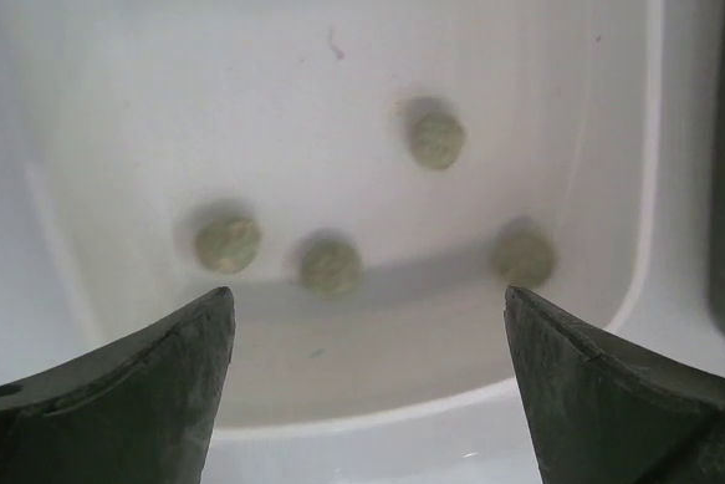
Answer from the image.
- The tub @ x=346, y=412: left or right of the hand? Return JSON.
- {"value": "left"}
- How far forward, along the gripper's axis, is the tub @ x=346, y=412 from the tips of the jaws in cm? Return JSON.
- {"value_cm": 0.7}
